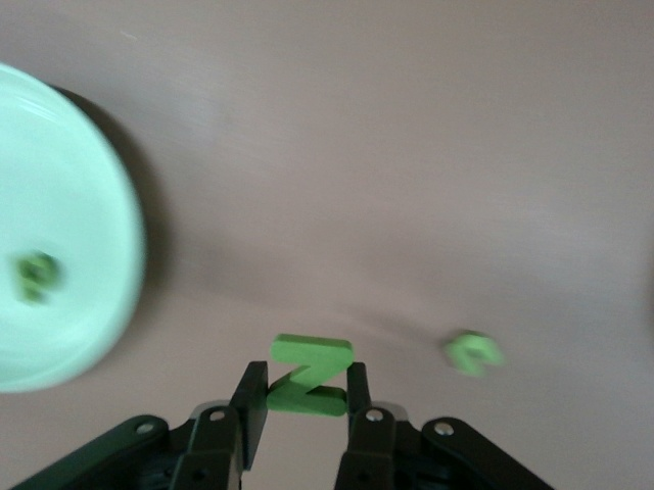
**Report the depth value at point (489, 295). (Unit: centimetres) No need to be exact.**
25

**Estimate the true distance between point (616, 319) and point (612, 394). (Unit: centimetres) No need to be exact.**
5

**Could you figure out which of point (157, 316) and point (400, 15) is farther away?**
point (157, 316)

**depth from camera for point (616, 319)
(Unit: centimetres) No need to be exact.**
25

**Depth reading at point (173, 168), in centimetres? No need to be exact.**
25

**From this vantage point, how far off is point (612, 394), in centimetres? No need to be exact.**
26

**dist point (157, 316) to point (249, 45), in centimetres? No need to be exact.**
18

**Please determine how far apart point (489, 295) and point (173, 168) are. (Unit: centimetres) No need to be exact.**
22

